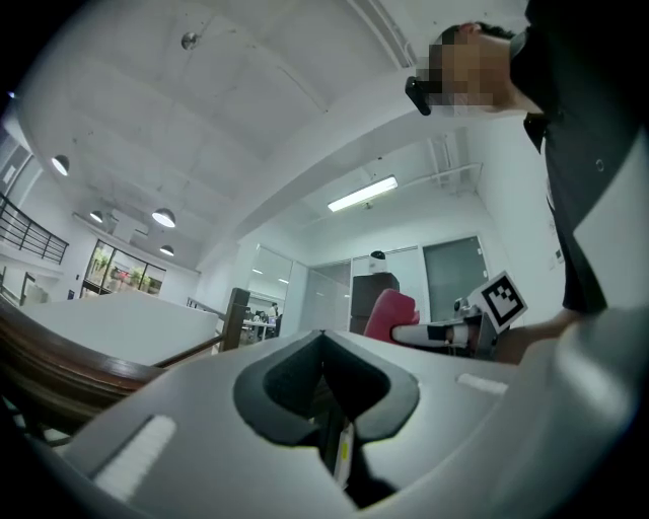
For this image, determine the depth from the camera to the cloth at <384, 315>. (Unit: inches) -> 7.5 in
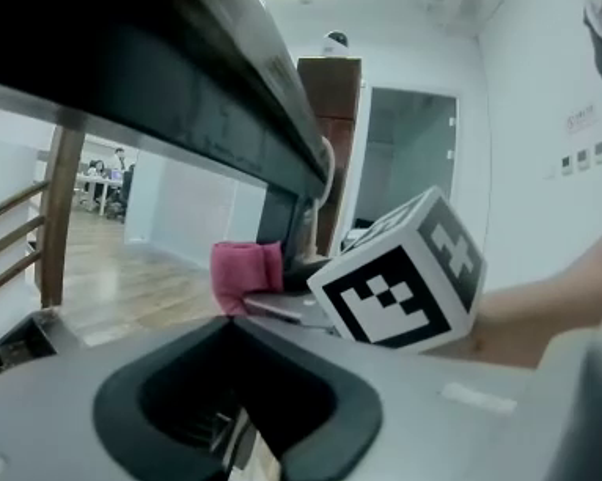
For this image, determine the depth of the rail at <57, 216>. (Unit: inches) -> 29.6 in
